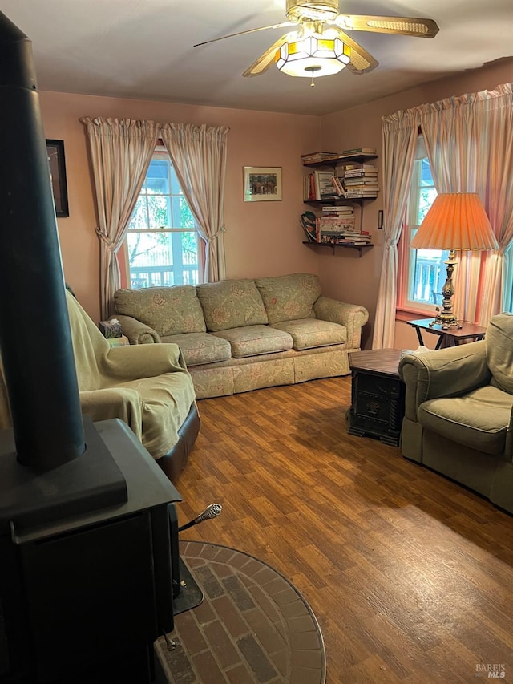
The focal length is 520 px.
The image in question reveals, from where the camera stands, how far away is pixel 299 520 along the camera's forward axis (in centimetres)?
249

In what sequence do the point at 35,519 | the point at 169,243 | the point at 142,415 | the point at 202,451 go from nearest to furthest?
the point at 35,519
the point at 142,415
the point at 202,451
the point at 169,243

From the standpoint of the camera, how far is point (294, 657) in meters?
1.66

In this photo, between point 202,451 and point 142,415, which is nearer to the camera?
point 142,415

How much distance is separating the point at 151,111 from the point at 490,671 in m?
4.42

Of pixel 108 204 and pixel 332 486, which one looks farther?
pixel 108 204

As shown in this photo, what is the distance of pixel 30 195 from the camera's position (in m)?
1.20

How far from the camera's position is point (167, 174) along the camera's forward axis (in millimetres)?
4664

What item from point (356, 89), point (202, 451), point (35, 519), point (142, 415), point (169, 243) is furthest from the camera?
point (169, 243)

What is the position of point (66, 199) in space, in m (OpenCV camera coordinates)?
(-1.55, -1.17, 4.26)

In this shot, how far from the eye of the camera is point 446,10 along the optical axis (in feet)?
8.32

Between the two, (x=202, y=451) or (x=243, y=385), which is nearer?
(x=202, y=451)

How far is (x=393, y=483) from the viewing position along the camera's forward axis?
111 inches

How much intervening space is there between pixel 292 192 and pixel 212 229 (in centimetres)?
100

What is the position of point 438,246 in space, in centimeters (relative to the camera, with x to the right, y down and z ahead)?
(118, -62, 335)

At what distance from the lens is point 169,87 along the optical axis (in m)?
3.94

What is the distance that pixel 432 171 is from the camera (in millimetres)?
3906

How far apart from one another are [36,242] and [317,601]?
1601 mm

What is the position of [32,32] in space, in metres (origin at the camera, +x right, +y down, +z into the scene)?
(-1.19, -1.64, 2.75)

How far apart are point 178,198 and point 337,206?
1.52 meters

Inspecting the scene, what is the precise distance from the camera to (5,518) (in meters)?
1.16

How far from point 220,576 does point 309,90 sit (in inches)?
141

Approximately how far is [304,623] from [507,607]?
0.77m
